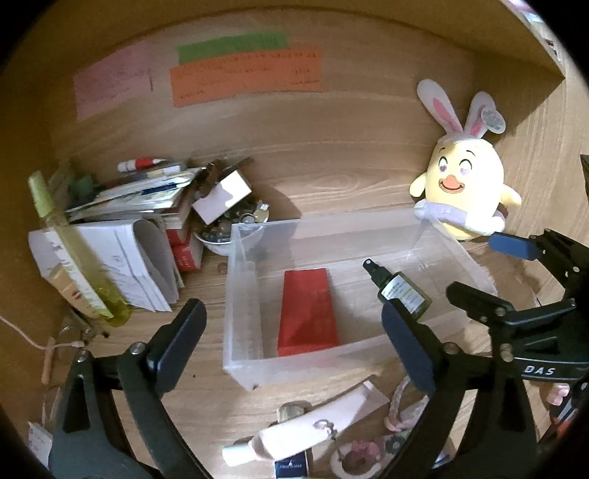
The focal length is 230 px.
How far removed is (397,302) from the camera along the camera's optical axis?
0.323 ft

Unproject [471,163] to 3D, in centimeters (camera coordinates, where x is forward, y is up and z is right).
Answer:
(24.8, 11.1, 26.6)

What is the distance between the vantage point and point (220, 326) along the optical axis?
23.6 cm

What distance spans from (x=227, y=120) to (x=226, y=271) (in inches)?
8.35

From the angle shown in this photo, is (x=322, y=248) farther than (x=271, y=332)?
Yes

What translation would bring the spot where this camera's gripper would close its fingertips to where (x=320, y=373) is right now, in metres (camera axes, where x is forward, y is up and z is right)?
(0.052, -0.091, 0.025)

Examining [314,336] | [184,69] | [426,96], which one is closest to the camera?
[314,336]

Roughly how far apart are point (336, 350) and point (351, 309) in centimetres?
11.3

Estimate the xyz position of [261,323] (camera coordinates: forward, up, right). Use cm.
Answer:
(23.8, -9.5, -3.7)

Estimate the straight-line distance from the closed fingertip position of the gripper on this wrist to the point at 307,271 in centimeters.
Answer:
16.2

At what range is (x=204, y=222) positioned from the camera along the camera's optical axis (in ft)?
0.923

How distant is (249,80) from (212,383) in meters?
0.364

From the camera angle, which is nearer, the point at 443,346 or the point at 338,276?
the point at 443,346

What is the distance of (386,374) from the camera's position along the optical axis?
7.20 inches

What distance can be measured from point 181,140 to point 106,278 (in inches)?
8.54

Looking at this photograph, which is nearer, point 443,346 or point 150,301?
point 443,346

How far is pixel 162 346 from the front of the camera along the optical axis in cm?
6.7

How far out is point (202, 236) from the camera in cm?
28.3

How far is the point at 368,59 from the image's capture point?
245mm

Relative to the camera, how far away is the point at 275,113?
28.4cm

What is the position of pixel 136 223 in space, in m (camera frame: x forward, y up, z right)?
(0.179, 0.014, -0.152)

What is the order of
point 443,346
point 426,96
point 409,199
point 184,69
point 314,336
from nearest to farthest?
point 443,346 → point 314,336 → point 184,69 → point 426,96 → point 409,199

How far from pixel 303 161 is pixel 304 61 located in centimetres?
15.7

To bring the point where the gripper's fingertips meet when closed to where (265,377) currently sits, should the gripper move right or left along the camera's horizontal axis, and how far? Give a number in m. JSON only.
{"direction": "left", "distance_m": 0.023}

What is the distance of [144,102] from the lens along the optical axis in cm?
22.4

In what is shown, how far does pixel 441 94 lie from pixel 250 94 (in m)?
0.305

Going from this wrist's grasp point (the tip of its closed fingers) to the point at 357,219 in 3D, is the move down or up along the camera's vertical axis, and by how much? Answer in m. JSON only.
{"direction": "up", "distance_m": 0.058}
